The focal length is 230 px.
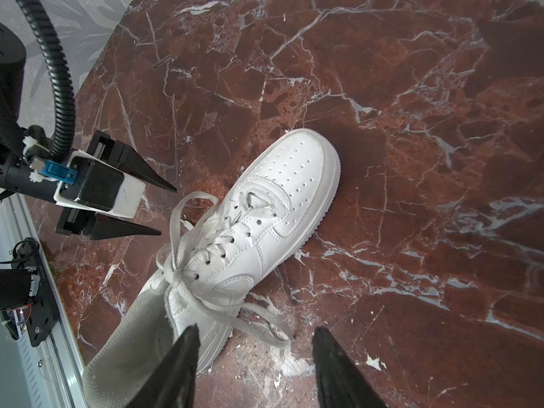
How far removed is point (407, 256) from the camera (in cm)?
21.2

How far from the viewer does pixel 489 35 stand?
0.225 metres

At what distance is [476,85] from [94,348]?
0.544m

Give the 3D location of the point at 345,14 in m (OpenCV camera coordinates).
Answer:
(0.086, -0.210, 0.282)

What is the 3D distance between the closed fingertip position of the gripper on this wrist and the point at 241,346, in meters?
0.180

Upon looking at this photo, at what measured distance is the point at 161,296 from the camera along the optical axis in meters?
0.207

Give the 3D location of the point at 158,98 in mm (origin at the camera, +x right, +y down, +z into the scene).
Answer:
(-194, -169, 378)

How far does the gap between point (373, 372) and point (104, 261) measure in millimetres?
386

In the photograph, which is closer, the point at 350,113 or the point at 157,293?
the point at 157,293

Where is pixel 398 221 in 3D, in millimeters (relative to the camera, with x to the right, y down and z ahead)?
(114, 15, 219)

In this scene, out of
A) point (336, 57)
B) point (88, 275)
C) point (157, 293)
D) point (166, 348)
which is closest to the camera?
point (157, 293)

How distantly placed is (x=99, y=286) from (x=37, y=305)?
0.495 feet

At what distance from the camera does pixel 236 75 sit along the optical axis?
12.79 inches

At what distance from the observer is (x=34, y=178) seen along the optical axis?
0.571 ft

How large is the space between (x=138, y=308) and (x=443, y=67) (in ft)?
1.155

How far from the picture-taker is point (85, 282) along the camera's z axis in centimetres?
35.4

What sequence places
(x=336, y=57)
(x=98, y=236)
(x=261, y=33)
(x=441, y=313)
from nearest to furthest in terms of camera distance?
(x=441, y=313), (x=98, y=236), (x=336, y=57), (x=261, y=33)

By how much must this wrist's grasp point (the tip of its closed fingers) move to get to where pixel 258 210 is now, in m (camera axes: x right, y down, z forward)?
(-0.002, -0.046, 0.092)

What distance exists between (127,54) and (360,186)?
50.6 cm

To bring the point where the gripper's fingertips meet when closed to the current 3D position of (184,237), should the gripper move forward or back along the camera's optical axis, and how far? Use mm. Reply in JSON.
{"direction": "forward", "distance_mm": 100}

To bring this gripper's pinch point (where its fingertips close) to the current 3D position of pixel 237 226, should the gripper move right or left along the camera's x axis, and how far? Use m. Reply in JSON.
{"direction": "left", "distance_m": 0.020}

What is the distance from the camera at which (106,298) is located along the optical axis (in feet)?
1.083

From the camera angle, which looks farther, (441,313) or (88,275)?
(88,275)

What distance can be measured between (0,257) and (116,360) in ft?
1.835

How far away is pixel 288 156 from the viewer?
0.683 feet

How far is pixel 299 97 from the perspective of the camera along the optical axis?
281 mm

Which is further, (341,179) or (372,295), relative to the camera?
(341,179)
